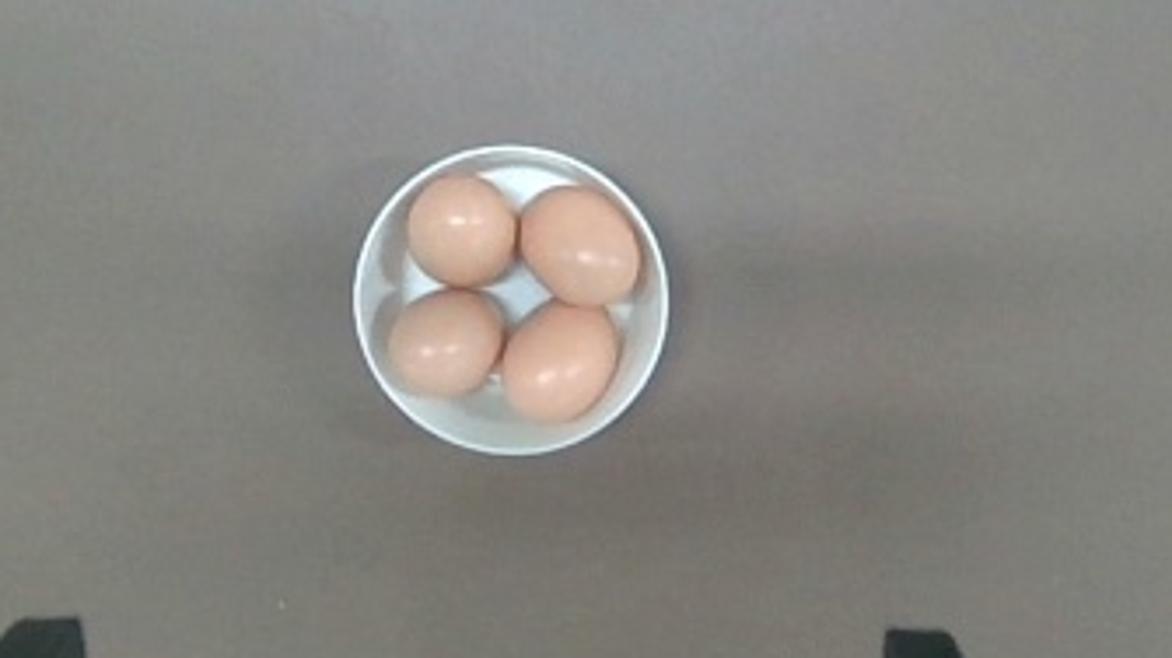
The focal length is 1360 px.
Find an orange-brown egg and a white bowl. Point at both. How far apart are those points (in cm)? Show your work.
Orange-brown egg: pixel (449, 337), depth ≈ 51.4 cm
White bowl: pixel (481, 425), depth ≈ 53.7 cm
Gap across the image ≈ 3.9 cm
Depth gap = 53.7 − 51.4 = 2.3 cm
Total distance = √(gap across the image² + depth gap²) = √(3.9² + 2.3²) = 4.5 cm
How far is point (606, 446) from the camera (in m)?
0.566
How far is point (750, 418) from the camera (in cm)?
56.3
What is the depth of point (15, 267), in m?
0.563
